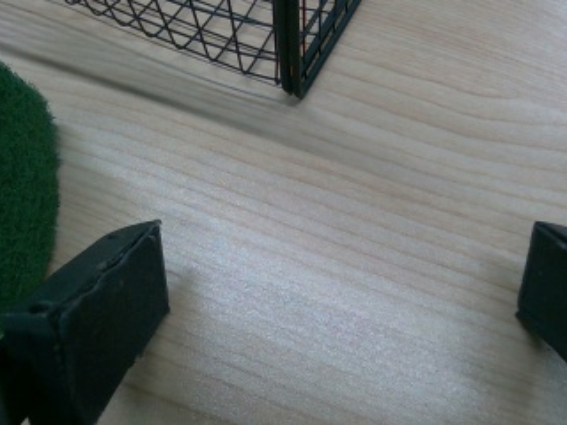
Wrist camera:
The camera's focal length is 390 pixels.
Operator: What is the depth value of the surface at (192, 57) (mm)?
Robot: Around 141 millimeters.
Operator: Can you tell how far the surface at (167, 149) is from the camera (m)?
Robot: Around 0.123 meters.
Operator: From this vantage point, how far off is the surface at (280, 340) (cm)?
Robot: Around 9.4 centimeters.
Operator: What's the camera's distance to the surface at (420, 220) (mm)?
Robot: Around 106 millimeters.
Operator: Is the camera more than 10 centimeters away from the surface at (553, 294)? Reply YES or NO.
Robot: NO.
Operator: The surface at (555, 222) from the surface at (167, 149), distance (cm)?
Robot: Around 11.7 centimeters.
